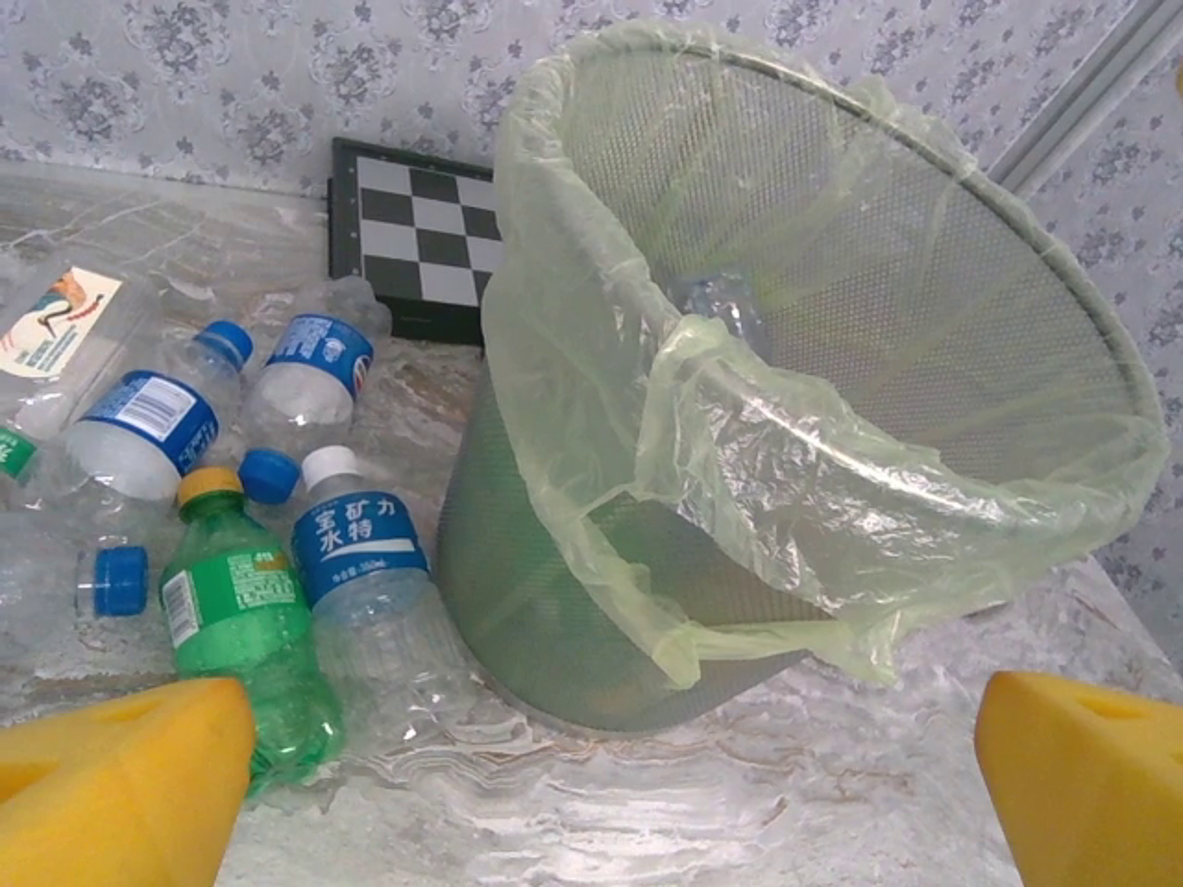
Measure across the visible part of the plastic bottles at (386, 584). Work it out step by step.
Physical size: about 5.8 cm
Edge pixels: (314, 614), (427, 569)
Apparent size = sqrt((427 - 314)^2 + (614 - 569)^2) = 122 px
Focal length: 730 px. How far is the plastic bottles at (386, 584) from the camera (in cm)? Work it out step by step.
Depth = focal length * physical size / apparent size = 730 * 5.8 / 122 = 34.7 cm
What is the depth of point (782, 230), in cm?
39.6
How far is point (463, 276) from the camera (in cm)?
54.0
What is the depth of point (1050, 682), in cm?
8.3
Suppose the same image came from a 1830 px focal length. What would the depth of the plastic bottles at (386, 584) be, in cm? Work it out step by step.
Depth = focal length * physical size / apparent size = 1830 * 5.8 / 122 = 87.0 cm
